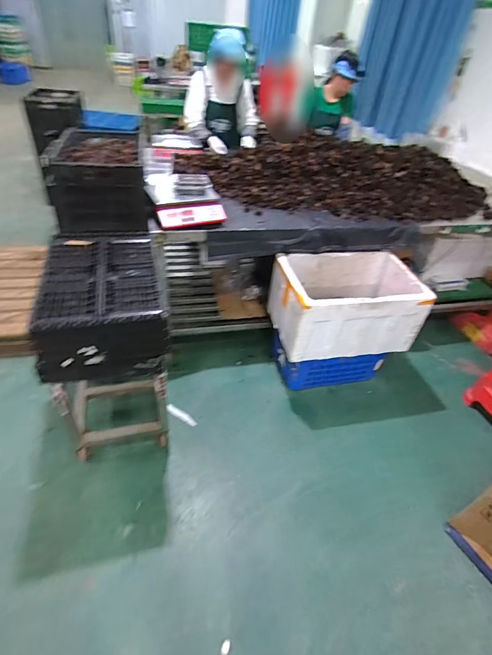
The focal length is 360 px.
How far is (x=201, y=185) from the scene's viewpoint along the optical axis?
5.444 feet

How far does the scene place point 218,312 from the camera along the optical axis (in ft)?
6.904

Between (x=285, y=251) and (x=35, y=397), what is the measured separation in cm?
136.6

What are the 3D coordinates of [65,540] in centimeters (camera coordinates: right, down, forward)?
(-66.9, 79.2, 134.6)

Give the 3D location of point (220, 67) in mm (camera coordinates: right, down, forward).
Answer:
(-160, -1617, 2250)

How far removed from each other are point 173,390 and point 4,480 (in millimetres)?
762

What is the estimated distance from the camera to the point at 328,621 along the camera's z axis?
125.0 centimetres

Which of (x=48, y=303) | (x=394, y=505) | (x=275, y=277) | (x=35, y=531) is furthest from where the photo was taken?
(x=275, y=277)

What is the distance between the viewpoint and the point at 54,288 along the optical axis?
114.5cm

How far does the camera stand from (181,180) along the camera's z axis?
165.2 centimetres

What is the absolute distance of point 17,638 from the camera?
1148 millimetres

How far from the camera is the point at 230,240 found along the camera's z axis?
5.639ft

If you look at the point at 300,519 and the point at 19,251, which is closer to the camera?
the point at 300,519

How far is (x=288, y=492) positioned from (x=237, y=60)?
7.369ft

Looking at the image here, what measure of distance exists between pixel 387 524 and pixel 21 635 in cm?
133.0

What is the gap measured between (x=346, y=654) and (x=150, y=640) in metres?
0.638

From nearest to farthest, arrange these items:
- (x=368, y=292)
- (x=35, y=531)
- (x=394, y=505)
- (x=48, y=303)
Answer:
(x=48, y=303) < (x=35, y=531) < (x=394, y=505) < (x=368, y=292)

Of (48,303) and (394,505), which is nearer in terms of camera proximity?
(48,303)

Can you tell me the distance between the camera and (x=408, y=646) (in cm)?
119.9

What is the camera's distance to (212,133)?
2298 mm

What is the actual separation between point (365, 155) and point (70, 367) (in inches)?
71.82

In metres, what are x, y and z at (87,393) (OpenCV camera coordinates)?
(-0.707, 0.296, 1.616)
